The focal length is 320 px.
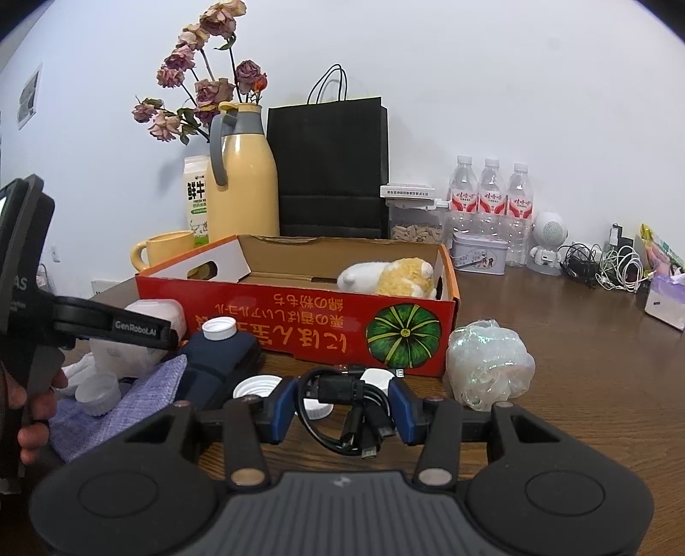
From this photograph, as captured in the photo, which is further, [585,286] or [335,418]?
[585,286]

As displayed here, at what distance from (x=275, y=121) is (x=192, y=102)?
0.35 metres

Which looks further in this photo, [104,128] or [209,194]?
[104,128]

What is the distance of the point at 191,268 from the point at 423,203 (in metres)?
0.39

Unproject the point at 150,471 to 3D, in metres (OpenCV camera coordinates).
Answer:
(-0.040, 0.033, 0.050)

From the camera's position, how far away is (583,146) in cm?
49.4

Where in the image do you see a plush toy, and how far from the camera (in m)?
(393,277), 0.326 m

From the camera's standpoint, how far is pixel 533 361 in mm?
188

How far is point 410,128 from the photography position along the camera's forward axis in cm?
60.1

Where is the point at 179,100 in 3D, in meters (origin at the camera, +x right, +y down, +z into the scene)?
(-0.479, -0.608, 0.689)

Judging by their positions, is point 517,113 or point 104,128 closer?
point 517,113

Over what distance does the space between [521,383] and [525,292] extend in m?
0.32

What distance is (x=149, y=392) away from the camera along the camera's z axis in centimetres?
17.1

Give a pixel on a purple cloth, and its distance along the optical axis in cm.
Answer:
(129, 402), 16.9 cm

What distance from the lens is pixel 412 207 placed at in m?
0.54

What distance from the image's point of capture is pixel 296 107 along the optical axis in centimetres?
55.3

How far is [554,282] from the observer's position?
518 mm

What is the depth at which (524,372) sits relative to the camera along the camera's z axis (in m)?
0.19

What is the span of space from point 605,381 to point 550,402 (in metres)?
0.09
